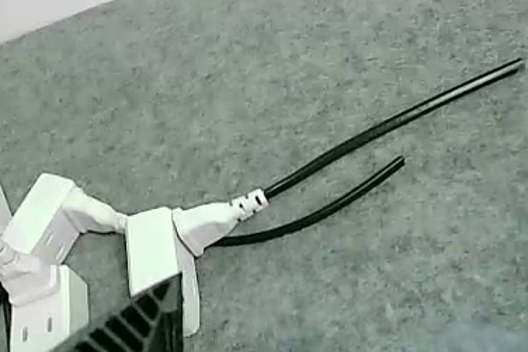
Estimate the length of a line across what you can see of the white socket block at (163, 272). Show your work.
Real span ≈ 2.7 cm
Opposite edges: (128, 275), (194, 270)
Span in pixels = √((194 - 128)² + (275 - 270)²) = 66 px
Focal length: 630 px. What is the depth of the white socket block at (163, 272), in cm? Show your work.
Distance = focal length × real span / span in pixels = 630 × 2.7 / 66 = 25.8 cm
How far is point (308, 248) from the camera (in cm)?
26.0
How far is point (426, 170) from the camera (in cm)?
26.2
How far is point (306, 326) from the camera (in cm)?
23.9
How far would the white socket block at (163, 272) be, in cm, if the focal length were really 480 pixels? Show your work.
Distance = focal length × real span / span in pixels = 480 × 2.7 / 66 = 19.6 cm
